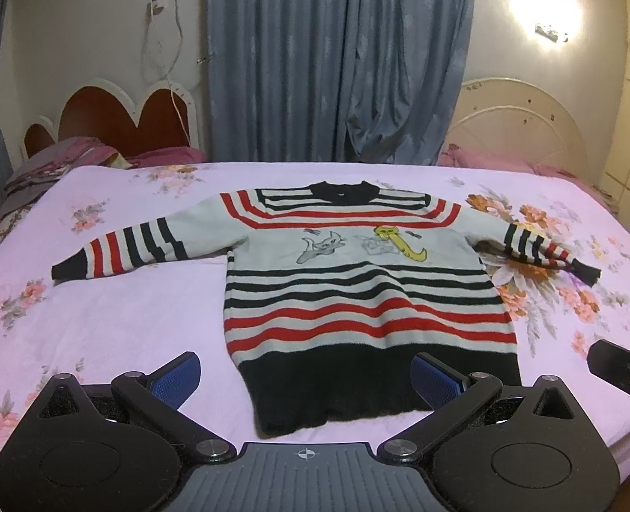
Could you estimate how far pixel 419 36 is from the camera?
141.8 centimetres

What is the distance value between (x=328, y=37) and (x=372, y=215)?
56.02 inches

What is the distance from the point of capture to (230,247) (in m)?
0.550

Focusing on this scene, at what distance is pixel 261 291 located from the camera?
1.515 ft

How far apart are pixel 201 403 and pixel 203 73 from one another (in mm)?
1887

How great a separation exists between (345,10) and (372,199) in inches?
56.06

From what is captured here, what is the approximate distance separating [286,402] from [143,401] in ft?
0.886

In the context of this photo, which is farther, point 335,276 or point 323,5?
point 323,5

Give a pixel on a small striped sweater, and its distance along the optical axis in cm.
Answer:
[350, 290], 46.8 cm

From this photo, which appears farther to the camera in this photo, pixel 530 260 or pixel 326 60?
pixel 326 60

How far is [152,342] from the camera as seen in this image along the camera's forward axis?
37.1cm

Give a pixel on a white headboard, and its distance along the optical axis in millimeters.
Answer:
[517, 123], 1843 millimeters

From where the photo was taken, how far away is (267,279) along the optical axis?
486 mm

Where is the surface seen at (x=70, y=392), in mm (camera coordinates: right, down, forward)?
(-72, 39, 67)

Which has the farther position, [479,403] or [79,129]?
[79,129]

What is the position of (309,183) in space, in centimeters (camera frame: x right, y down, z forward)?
(-1.2, -17.7, 77.0)

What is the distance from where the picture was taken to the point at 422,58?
1486mm

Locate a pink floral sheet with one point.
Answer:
[92,316]

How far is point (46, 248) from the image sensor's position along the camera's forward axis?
0.507 metres

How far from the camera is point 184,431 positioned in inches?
2.49

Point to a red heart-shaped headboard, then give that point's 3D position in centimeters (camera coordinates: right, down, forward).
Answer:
[122,119], at (-120.9, -89.8, 164.2)
